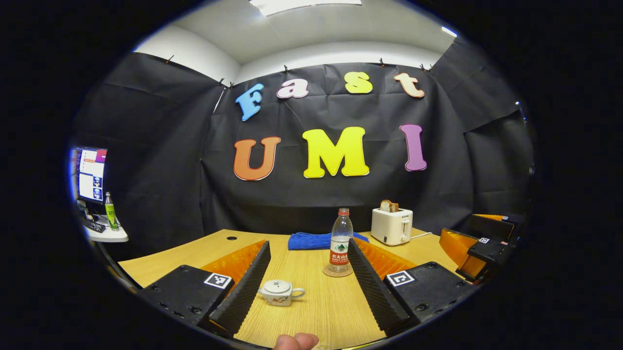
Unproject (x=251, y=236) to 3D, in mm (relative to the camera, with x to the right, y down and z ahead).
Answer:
(-297, 335, 678)

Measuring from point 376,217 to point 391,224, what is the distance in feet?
0.382

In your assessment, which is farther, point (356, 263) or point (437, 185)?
point (437, 185)

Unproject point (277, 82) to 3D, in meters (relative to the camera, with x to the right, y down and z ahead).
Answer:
(-0.248, -0.804, 0.928)

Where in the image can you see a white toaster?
(391, 226)

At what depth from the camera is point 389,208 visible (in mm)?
558

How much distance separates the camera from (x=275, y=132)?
85.2cm

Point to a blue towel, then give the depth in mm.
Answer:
(311, 240), 595 mm

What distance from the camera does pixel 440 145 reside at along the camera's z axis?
0.586 metres

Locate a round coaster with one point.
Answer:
(338, 271)

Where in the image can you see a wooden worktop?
[311,311]

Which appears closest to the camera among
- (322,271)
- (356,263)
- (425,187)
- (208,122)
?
(356,263)

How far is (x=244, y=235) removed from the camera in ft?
2.248

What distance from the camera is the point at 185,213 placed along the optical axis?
646mm

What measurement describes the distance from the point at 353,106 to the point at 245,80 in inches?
45.22

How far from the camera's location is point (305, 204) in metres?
0.731

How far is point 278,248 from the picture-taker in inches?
21.75

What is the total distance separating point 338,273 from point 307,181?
511 mm

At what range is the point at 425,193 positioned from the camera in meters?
0.626

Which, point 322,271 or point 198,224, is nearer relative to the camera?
point 322,271

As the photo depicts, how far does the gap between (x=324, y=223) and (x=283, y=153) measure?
46.7 cm
